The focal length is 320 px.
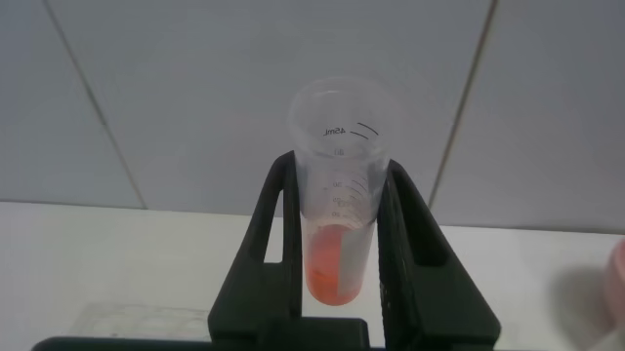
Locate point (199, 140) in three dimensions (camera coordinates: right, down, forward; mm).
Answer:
(-132, -46, 378)

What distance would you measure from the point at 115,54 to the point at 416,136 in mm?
326

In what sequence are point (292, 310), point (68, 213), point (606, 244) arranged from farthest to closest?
point (68, 213) → point (606, 244) → point (292, 310)

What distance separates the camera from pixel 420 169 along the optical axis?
1.246 ft

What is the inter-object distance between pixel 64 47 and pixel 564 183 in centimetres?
57.4

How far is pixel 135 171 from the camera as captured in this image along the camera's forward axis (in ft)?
1.371

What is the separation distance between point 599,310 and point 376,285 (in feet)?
0.793

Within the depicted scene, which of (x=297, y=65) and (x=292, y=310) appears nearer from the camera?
(x=292, y=310)

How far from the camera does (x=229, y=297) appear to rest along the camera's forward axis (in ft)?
0.237

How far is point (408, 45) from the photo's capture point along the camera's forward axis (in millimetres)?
290

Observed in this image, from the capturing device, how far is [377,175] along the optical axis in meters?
0.105

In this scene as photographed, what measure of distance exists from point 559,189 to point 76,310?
1.894 feet

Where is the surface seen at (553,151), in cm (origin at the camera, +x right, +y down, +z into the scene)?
(27.1, -3.1, 35.0)

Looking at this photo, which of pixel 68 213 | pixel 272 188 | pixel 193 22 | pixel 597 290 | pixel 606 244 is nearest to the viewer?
pixel 272 188

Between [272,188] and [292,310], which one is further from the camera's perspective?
[272,188]

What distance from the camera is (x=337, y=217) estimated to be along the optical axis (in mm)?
112

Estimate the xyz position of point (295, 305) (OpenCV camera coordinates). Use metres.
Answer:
(-0.003, 0.030, 0.074)

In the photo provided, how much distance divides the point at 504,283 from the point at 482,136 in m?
0.177

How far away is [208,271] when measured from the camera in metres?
0.384

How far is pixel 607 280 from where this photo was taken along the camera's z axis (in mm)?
321

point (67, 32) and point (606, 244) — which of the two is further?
point (606, 244)

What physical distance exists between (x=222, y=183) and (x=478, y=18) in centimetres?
33.4

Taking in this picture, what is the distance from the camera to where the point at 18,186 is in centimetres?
45.8
